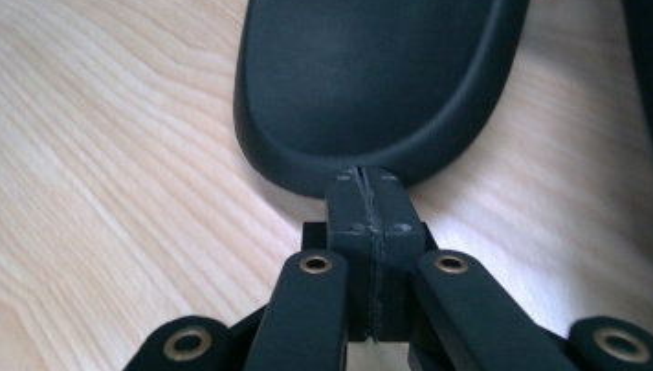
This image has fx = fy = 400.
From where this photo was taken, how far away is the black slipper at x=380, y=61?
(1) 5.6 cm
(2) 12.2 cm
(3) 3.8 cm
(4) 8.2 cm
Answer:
2
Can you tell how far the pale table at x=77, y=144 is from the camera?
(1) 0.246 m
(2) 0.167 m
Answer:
2
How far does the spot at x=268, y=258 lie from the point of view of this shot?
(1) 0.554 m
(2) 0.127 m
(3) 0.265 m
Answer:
2
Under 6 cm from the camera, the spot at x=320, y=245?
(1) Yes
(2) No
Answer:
2
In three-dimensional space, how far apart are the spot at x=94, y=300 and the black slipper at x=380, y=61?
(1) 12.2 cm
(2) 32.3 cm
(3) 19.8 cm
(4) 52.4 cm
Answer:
1
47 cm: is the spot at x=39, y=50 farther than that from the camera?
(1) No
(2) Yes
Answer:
1
